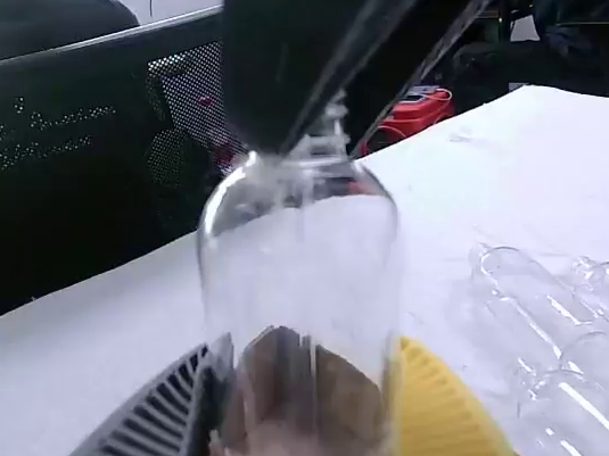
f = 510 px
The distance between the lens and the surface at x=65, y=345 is 39.6cm.
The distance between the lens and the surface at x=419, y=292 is 36.9cm.
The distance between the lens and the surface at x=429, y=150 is 58.0cm.
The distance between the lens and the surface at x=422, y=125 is 171.1cm.
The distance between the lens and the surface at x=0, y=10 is 70.6cm.
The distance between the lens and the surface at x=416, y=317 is 34.7cm.
